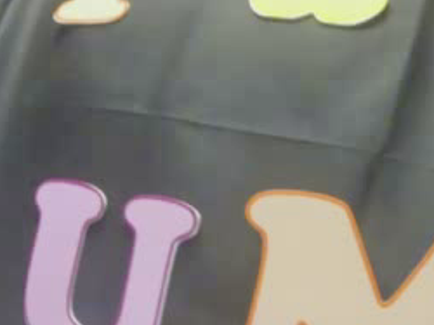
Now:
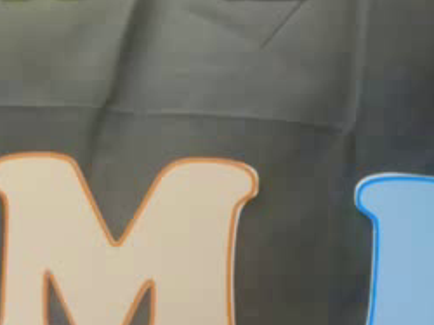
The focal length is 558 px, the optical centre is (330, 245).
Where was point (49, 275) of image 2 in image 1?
out of view
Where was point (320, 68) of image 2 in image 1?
out of view
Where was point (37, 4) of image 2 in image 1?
[302, 29]
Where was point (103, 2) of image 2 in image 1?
[378, 37]
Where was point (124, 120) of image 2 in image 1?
[401, 170]
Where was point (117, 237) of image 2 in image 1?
[386, 296]
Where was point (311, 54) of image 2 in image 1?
out of view
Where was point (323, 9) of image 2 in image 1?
out of view
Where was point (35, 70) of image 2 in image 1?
[304, 101]
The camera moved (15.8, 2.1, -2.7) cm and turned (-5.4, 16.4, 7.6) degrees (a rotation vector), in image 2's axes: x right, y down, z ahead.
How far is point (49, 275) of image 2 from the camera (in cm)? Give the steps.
Match in image 1: out of view, so can't triangulate
Depth ≈ 67.9 cm
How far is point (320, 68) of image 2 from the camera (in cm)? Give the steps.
Match in image 1: out of view, so can't triangulate
Depth ≈ 74.5 cm
